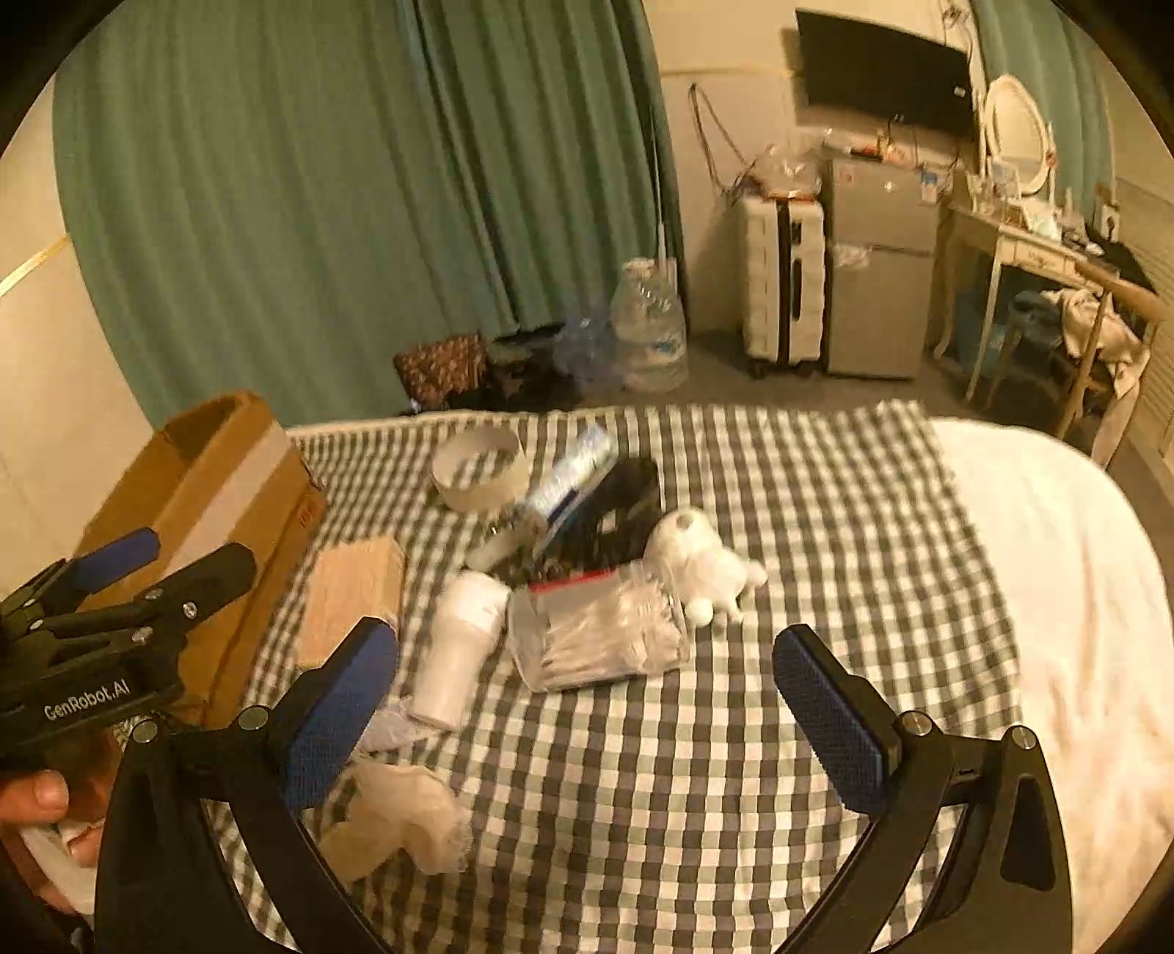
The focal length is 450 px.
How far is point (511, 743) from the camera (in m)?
0.215
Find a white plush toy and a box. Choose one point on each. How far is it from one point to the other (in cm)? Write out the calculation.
White plush toy: pixel (706, 574), depth ≈ 24.0 cm
Box: pixel (221, 475), depth ≈ 26.1 cm
Gap across the image ≈ 35.0 cm
Depth gap = 26.1 − 24.0 = 2.1 cm
Straight-line distance = √(gap across the image² + depth gap²) = √(35.0² + 2.1²) = 35.1 cm
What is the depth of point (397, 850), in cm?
15.4
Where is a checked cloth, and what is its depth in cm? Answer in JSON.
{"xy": [670, 813], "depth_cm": 17.7}
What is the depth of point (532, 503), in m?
0.255
